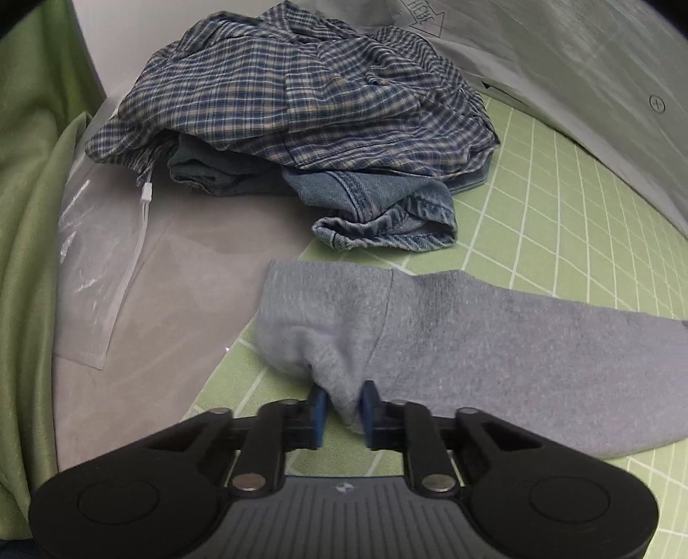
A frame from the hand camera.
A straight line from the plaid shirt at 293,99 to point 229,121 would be 4.4 cm long.
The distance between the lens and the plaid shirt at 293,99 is 17.6 cm.
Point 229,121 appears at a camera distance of 17.2 cm.
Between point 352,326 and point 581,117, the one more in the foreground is point 352,326.
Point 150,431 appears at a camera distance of 14.7 cm.
